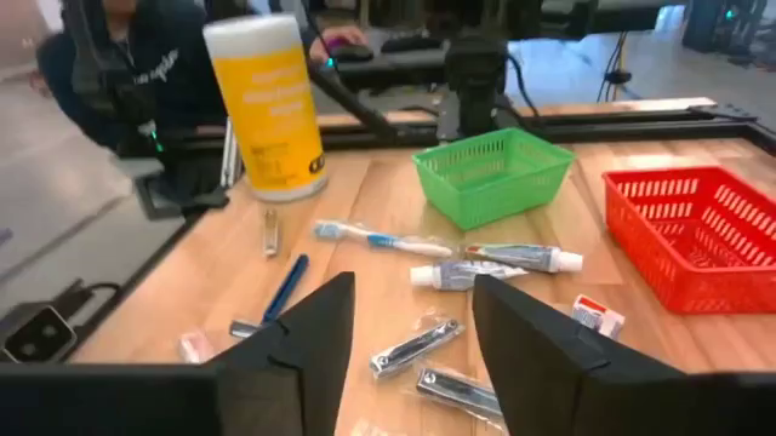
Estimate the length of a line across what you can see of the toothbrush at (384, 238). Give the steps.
Real size ≈ 15.3 cm
Opposite edges: (315, 227), (451, 250)
Size in the image = √((451 - 315)² + (250 - 227)²) = 138 px
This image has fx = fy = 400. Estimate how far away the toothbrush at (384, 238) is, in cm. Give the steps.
Distance from the camera = focal length · real size / size in the image = 400 · 15.3 / 138 = 44.3 cm
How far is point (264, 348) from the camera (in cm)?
6.4
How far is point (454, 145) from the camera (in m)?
0.489
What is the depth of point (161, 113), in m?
0.706
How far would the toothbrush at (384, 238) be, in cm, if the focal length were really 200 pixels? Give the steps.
Distance from the camera = focal length · real size / size in the image = 200 · 15.3 / 138 = 22.2 cm
